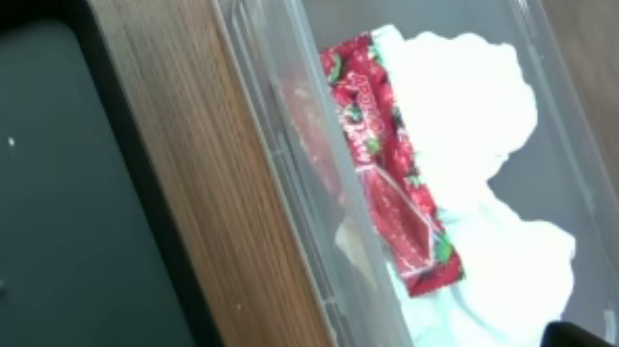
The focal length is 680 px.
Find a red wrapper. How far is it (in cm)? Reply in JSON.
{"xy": [402, 210], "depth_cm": 34.5}
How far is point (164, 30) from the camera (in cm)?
37.8
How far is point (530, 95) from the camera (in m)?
0.38
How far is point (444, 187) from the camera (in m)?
0.36
